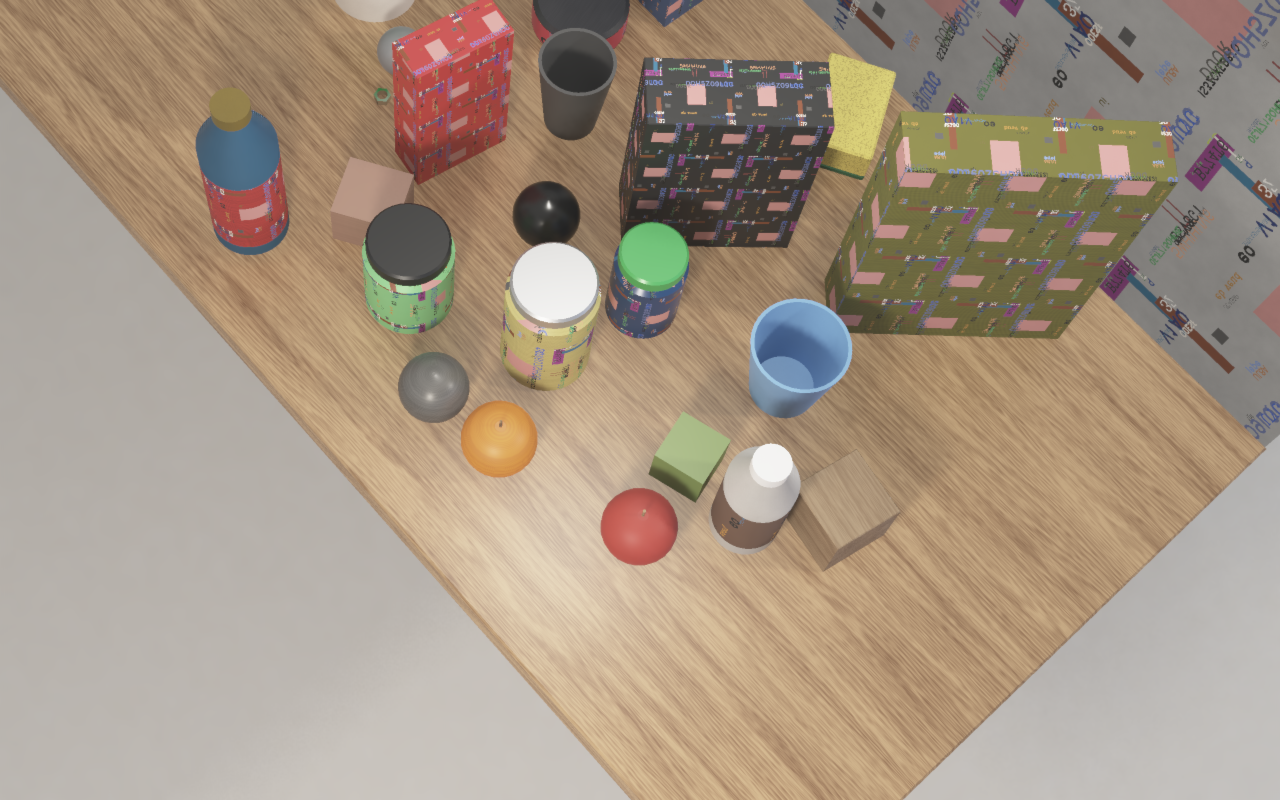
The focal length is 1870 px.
<question>Measure the straight-line distance from the jar at (408,268) to the bottle at (754,499). I need it in m. Reply in plain English.</question>
<answer>Straight line: 0.32 m.</answer>
<question>what is distance of the box at (995,222) to the camera
I need it in m. Reply in plain English.</question>
<answer>Close to 1.39 m.</answer>
<question>Is it the case that the jar at (408,268) lies farther from the camera than the surface at (1266,173)? (Y/N)</question>
<answer>N.</answer>
<question>Does the surface at (379,537) appear closer to the camera than the surface at (1139,131) in this picture? (Y/N)</question>
<answer>N.</answer>
